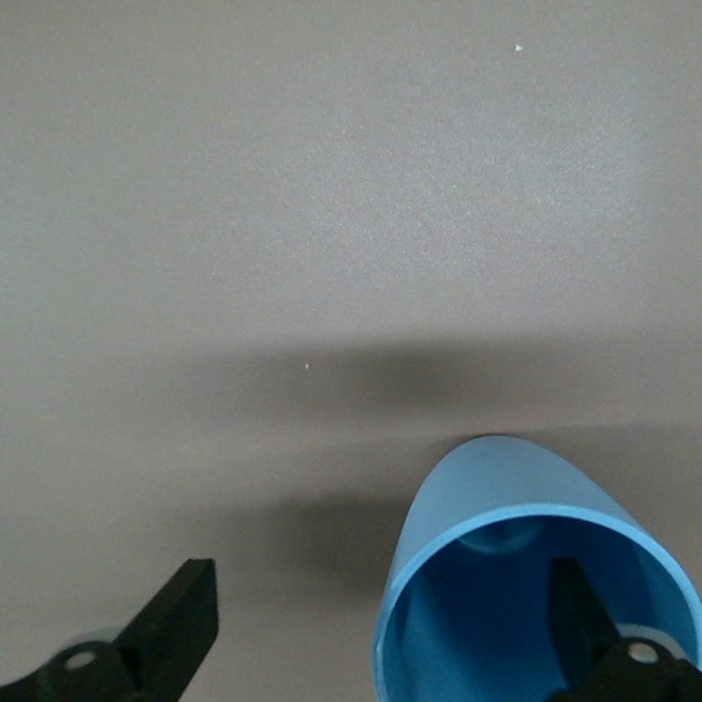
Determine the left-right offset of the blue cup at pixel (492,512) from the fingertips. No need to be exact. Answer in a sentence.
The left/right gap between the gripper fingers and the blue cup at pixel (492,512) measures 3 centimeters right.

